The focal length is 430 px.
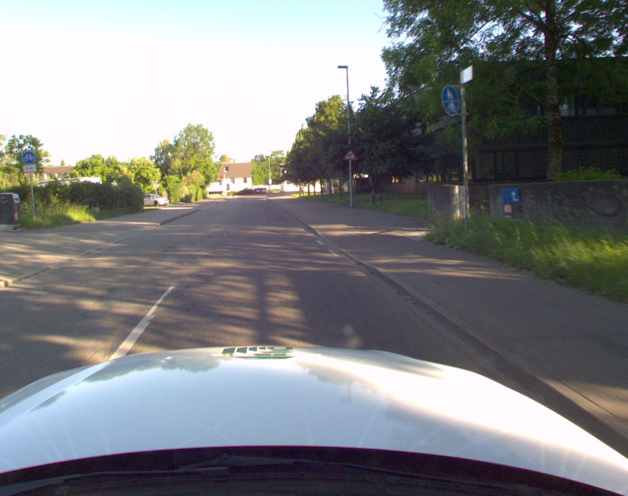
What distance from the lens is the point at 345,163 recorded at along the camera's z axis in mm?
29048

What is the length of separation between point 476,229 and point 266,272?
440 cm

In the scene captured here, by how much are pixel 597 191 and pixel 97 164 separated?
54964mm

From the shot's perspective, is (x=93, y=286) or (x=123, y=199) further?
(x=123, y=199)

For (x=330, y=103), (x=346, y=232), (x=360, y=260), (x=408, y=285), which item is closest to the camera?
(x=408, y=285)

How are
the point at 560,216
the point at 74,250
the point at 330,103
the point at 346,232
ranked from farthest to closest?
the point at 330,103 > the point at 346,232 > the point at 74,250 > the point at 560,216

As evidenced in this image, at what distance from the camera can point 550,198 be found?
9.77 m

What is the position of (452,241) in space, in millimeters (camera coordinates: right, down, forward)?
(2849, -196, 9776)

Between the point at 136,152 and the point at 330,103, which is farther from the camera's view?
the point at 136,152

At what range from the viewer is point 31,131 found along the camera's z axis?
69.4 ft

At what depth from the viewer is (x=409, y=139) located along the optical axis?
26186 mm

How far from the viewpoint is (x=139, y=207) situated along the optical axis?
100ft

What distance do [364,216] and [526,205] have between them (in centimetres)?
817

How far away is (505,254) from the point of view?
25.9ft

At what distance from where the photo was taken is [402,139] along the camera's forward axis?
2616 cm

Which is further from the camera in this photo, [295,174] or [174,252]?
[295,174]

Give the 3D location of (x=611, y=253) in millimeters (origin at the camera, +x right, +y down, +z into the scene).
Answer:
(3537, 11, 5925)

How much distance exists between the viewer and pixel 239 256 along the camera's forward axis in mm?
9057

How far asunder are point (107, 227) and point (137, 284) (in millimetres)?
11390

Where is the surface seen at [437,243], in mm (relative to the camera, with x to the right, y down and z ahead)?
(2596, -138, 9973)

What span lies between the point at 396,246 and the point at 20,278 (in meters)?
7.72

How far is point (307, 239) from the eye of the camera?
12157mm

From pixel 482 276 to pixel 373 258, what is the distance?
2.21 m
